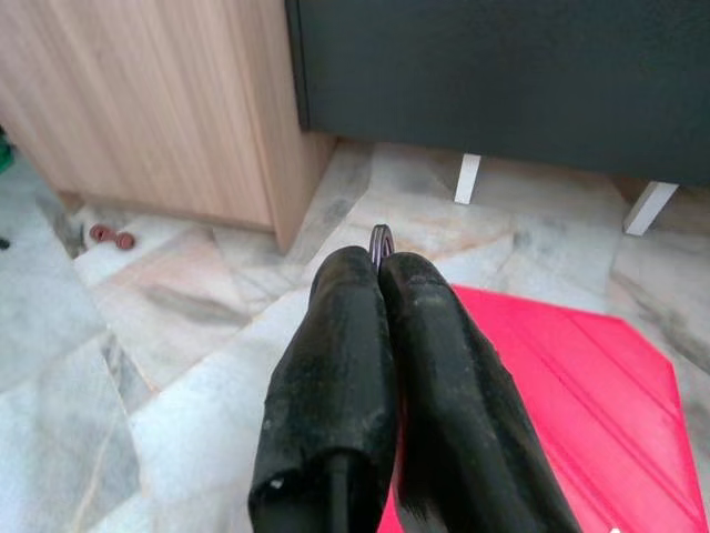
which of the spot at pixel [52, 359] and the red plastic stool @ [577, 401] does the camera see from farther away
The spot at pixel [52, 359].
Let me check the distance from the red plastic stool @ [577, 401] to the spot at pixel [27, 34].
92.9 cm.
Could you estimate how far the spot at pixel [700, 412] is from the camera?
78.3 cm.
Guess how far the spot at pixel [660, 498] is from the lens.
30.0 cm.
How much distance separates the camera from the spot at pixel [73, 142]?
90.1 cm.
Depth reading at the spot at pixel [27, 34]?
72.8 cm.
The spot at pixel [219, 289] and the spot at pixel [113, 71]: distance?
44.9 cm.
